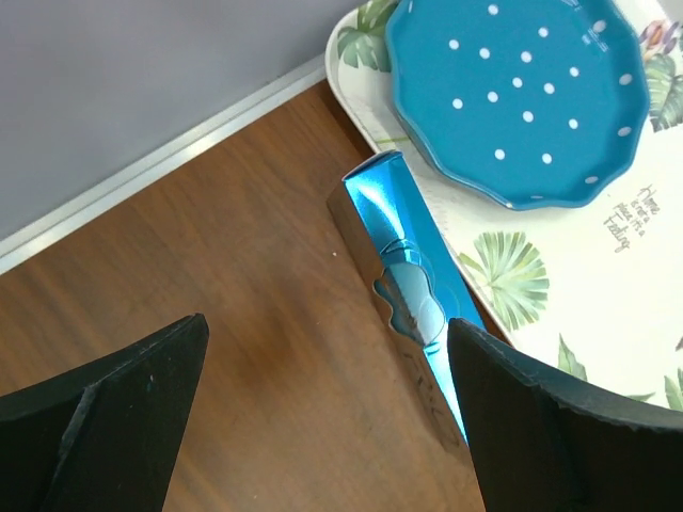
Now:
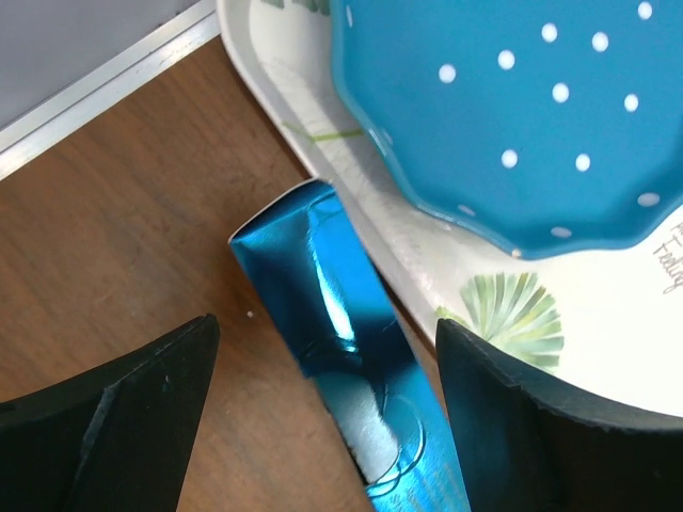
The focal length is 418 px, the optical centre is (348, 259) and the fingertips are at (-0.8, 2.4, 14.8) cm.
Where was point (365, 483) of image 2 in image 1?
[422, 345]
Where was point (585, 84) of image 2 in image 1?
[542, 112]
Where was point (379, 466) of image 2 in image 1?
[432, 332]
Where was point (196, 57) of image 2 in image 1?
[306, 93]
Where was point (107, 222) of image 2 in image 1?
[247, 189]
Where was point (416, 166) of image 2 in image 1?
[443, 155]
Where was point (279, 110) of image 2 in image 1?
[359, 120]
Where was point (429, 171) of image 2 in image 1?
[452, 158]
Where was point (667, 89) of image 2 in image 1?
[594, 116]
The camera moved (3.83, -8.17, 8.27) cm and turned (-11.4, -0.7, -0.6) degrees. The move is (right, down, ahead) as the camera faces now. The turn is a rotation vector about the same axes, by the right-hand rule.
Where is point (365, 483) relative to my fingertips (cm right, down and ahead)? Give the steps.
Same point in image 1: (422, 345)
Lens distortion: small
Corrected for the turn = (422, 345) rotated by (11.4, 0.7, 0.6) degrees = (425, 262)
Disparity in y = 262 - 483 = -221 px
Pixels from centre = 262 - 259 = 3 px
Depth = (focal length * move down - pixels from centre * move ahead) / disparity = (418 * (-8.17) - 3 * 8.27) / (-221) = (-3415.06 - 24.81) / (-221) = -3439.87 / (-221) = 15.6 cm
Right of the camera = (x - centre x) * depth / focal length = (365 - 348) * 15.6 / 418 = 0.6 cm
Down from the camera = (y - centre y) * depth / focal length = (483 - 259) * 15.6 / 418 = 8.4 cm
Offset = (right, down, depth) - fingertips = (0.6, 8.4, 15.6) - (-0.8, 2.4, 14.8) = (1.4, 6.0, 0.8) cm
Between the fingers? no
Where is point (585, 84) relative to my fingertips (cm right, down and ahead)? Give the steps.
Same point in image 1: (542, 112)
Lens distortion: small
Corrected for the turn = (542, 112) rotated by (11.4, 0.7, 0.6) degrees = (570, 11)
Disparity in y = 11 - 84 = -73 px
Pixels from centre = 11 - 259 = -248 px
Depth = (focal length * move down - pixels from centre * move ahead) / disparity = (418 * (-8.17) - (-248) * 8.27) / (-73) = (-3415.06 - (-2050.96)) / (-73) = -1364.1 / (-73) = 18.7 cm
Right of the camera ~ 10.7 cm
Down from the camera ~ -8.0 cm
Offset = (right, down, depth) - fingertips = (10.7, -8.0, 18.7) - (-0.8, 2.4, 14.8) = (11.5, -10.4, 3.9) cm
Between the fingers? no
